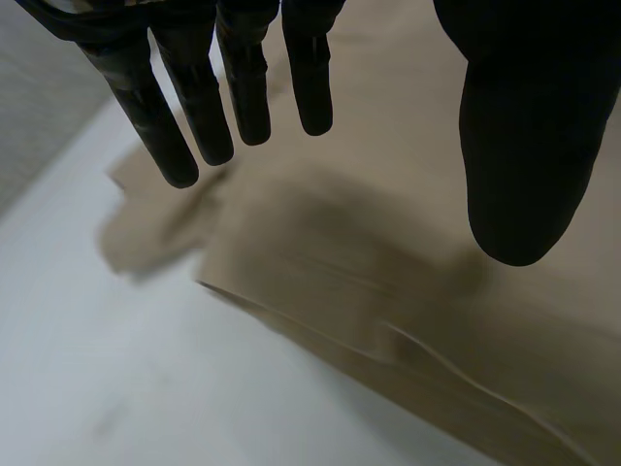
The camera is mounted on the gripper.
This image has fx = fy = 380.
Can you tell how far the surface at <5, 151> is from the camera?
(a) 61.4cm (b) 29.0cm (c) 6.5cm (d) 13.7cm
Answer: a
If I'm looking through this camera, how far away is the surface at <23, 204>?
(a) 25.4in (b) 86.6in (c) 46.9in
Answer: a
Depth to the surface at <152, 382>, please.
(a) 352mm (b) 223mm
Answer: a
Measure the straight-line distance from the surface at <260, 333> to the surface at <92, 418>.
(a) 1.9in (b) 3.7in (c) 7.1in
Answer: c
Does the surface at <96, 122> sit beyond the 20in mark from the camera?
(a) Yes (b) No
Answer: a
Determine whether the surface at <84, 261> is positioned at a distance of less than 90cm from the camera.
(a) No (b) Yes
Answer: b
